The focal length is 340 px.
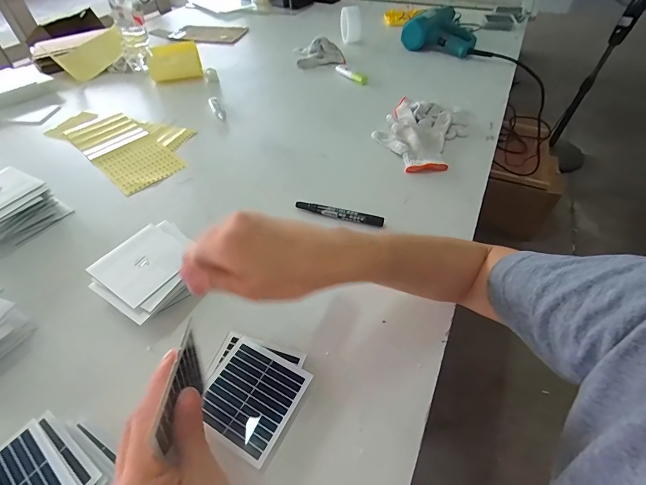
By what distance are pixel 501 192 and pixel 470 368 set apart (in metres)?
0.678

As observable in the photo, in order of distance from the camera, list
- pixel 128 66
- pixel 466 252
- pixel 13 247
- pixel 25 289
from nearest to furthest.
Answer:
1. pixel 466 252
2. pixel 25 289
3. pixel 13 247
4. pixel 128 66

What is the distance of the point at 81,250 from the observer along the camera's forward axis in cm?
47.6

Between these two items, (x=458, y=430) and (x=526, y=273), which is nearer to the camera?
(x=526, y=273)

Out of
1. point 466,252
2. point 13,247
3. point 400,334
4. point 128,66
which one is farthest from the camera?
point 128,66

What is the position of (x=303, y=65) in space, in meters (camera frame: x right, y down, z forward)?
(-0.051, -0.463, 0.890)

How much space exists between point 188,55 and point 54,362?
0.766 m

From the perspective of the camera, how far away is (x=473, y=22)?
3.753 ft

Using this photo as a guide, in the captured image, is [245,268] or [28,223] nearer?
[245,268]

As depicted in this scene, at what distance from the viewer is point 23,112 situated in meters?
0.759

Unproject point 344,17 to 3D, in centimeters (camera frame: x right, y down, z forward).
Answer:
(6.3, -64.8, 98.3)

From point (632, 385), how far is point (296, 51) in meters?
1.062

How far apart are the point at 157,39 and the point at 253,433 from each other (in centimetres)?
129.6

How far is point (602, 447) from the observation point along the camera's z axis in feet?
0.652

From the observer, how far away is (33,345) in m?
0.385

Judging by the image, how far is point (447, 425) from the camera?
41.69 inches

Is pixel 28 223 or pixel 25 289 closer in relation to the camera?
pixel 25 289

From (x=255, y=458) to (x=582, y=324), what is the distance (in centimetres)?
27.3

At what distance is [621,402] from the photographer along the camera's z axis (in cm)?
20.6

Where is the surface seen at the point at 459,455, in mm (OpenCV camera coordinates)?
(413, 645, 1033)

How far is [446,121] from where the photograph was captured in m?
0.649

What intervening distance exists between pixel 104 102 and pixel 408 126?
31.92 inches

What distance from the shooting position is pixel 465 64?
869 millimetres
